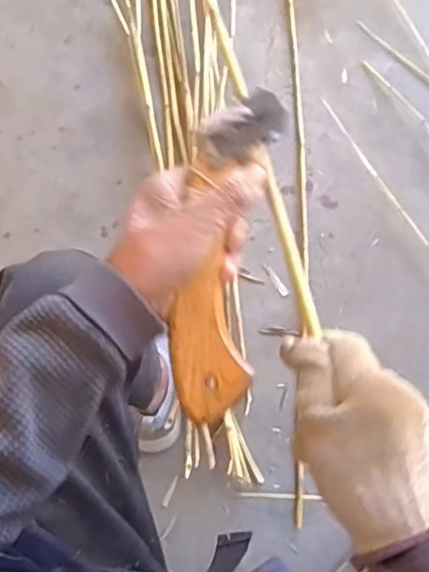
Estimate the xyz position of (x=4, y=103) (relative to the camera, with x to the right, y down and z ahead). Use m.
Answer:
(-0.425, -0.369, 1.209)

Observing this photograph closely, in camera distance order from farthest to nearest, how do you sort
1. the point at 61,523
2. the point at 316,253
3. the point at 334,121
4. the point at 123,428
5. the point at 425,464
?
the point at 334,121 > the point at 316,253 > the point at 123,428 > the point at 61,523 > the point at 425,464

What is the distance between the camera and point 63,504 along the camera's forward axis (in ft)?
1.593

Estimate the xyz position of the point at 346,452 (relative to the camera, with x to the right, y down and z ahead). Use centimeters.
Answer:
(7.6, 9.6, 33.9)

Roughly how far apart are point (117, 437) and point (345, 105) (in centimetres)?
89.3

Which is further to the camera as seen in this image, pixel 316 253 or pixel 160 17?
pixel 160 17

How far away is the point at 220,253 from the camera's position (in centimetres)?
40.8

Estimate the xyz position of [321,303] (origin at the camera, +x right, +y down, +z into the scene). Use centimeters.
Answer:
(18.7, 3.1, 104.1)

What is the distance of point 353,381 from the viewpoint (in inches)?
13.95

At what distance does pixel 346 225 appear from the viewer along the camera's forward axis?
108.7cm

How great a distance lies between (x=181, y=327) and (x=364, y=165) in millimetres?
838

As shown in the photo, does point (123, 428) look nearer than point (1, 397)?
No

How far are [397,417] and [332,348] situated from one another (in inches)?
2.34

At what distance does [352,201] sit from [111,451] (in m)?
0.747

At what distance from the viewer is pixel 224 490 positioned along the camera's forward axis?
2.996 feet

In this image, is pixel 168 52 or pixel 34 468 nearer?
pixel 34 468

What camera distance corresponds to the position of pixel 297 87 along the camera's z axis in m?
1.200

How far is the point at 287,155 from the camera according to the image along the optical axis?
1.136 m

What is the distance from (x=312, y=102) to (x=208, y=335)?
90.3 cm

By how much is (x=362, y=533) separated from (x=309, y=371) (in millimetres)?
99

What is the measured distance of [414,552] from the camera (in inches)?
12.59

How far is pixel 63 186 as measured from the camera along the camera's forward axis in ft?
3.689

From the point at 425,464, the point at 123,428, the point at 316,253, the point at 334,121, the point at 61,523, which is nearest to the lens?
the point at 425,464
